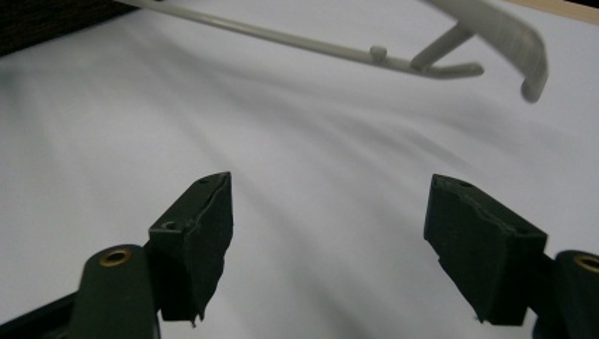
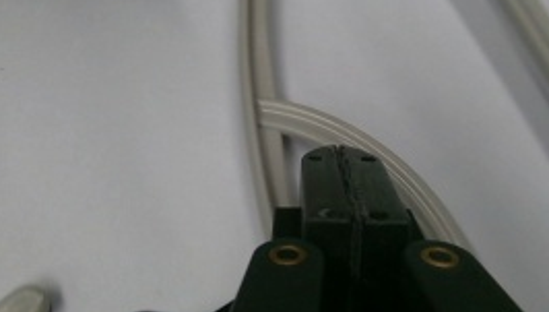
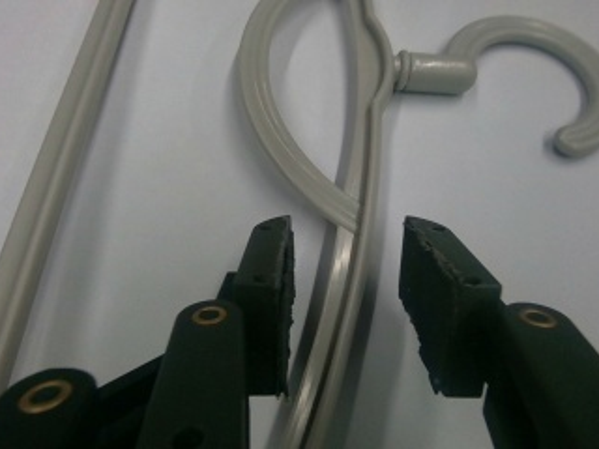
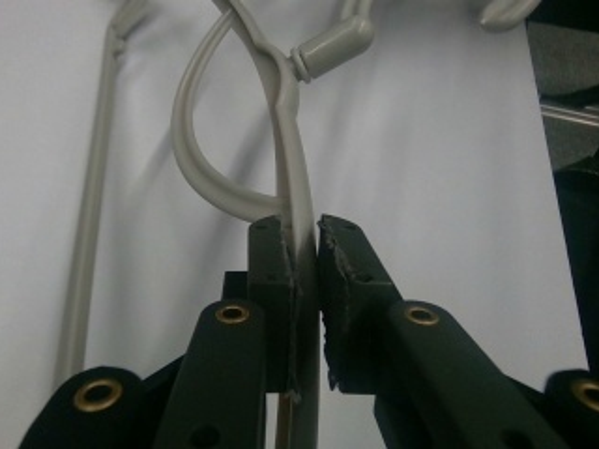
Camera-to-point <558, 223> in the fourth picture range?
Approx. 0.219 meters.
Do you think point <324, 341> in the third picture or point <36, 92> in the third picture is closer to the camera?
Point <324, 341> in the third picture.
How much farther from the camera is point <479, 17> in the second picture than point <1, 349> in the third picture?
0.039 meters.
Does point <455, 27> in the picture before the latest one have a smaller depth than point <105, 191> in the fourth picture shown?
Yes.
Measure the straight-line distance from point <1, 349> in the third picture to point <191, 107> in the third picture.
Approx. 0.095 meters.
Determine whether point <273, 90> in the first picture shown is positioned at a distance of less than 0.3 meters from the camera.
Yes.
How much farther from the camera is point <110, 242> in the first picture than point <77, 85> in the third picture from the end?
0.026 meters.
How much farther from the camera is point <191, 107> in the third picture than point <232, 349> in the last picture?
0.089 meters.
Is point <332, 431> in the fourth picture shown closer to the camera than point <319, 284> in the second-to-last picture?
No.
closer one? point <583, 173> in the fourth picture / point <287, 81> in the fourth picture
Point <287, 81> in the fourth picture.
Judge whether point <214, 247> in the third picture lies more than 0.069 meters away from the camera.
Yes.
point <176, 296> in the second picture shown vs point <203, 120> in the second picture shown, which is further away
Point <203, 120> in the second picture shown.
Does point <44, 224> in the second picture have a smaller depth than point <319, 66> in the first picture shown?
Yes.
